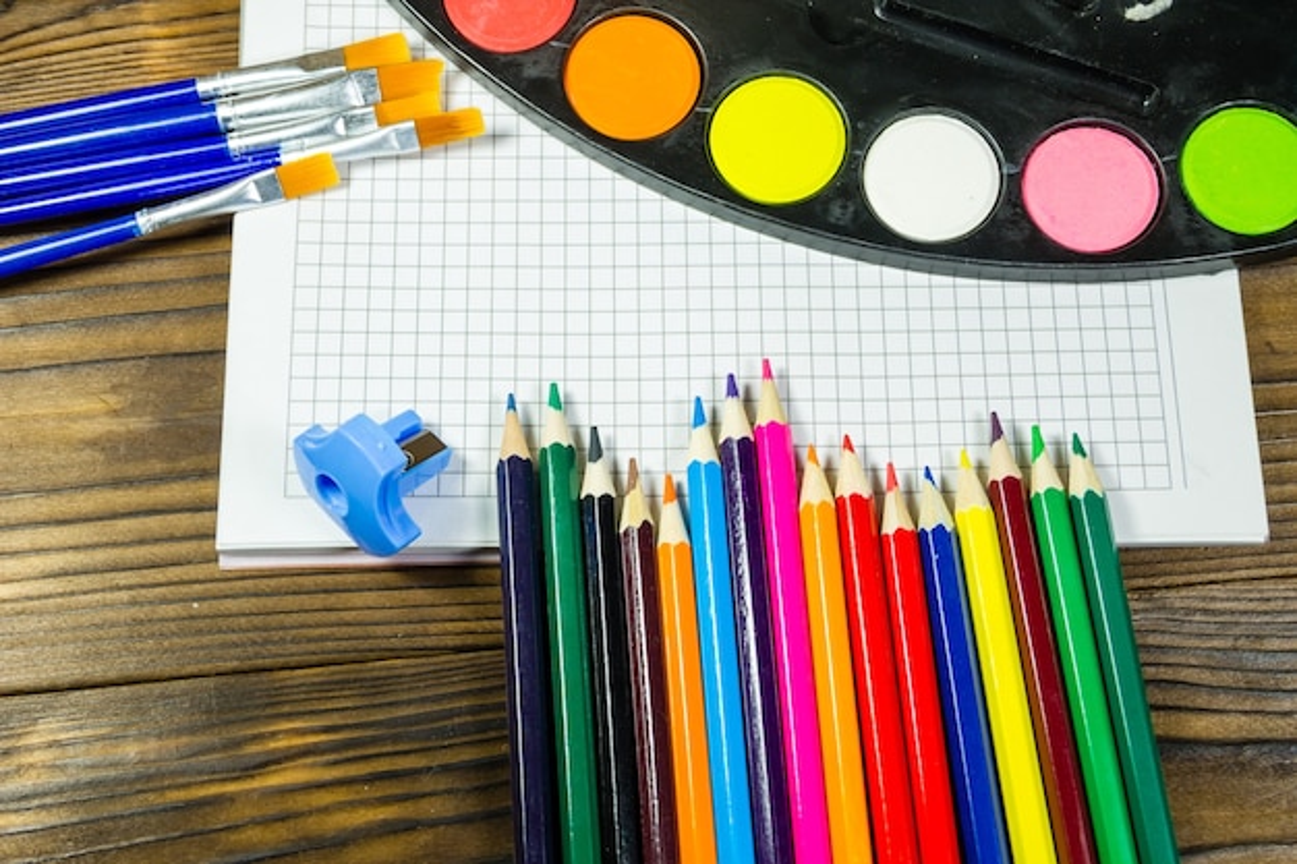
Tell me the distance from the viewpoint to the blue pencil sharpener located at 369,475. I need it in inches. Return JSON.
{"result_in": 14.0}
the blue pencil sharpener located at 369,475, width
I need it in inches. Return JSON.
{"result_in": 0.9}
